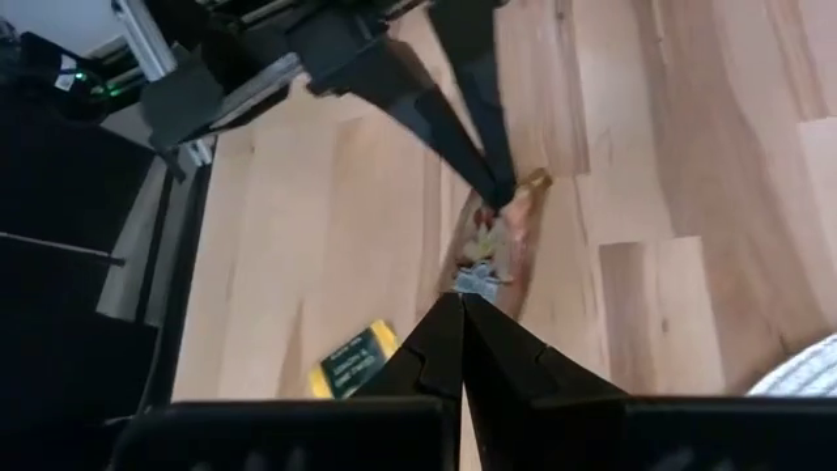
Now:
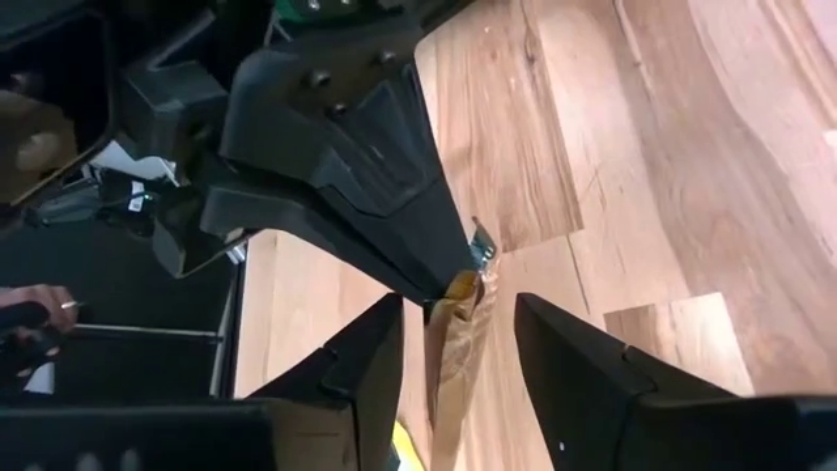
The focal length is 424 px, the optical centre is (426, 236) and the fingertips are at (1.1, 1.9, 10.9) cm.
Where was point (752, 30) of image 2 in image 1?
[759, 31]
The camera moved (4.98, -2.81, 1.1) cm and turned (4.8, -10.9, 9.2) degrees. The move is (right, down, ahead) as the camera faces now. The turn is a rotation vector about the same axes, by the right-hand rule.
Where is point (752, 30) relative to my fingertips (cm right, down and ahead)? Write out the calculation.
Same point in image 1: (759, 31)
Lens distortion: small
Without the rotation = (759, 31) rotated by (-4.8, 10.9, -9.2) degrees = (850, -23)
Parallax in x = 850 - 752 = 98 px
Pixels from centre = 850 - 426 = 424 px
Depth = (focal length * move right - pixels from centre * move ahead) / parallax = (424 * 4.98 - 424 * 1.1) / 98 = (2111.52 - 466.4) / 98 = 1645.12 / 98 = 16.8 cm
Right of the camera ~ 13.1 cm
Down from the camera ~ -8.2 cm
Offset = (right, down, depth) - fingertips = (13.1, -8.2, 16.8) - (1.1, 1.9, 10.9) = (12.0, -10.1, 5.9) cm
If I closed now, would that point be between the fingertips? no
